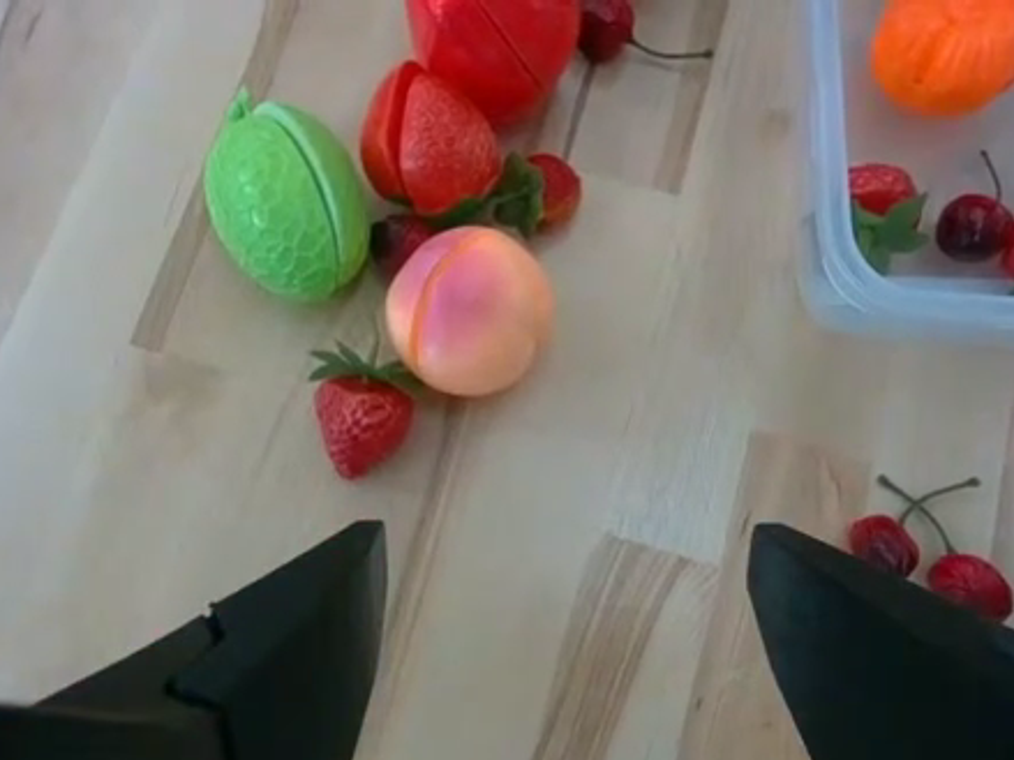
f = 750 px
Sweeping the tupperware closer to the green fruit at pixel column 287, row 202: fingers go on which side of the tupperware, right or left, in the camera view? Format: JSON
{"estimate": "right"}
Sliding the camera sideways to get the tupperware out of the shot quickest, which way should it move, right or left? Format: JSON
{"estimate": "left"}
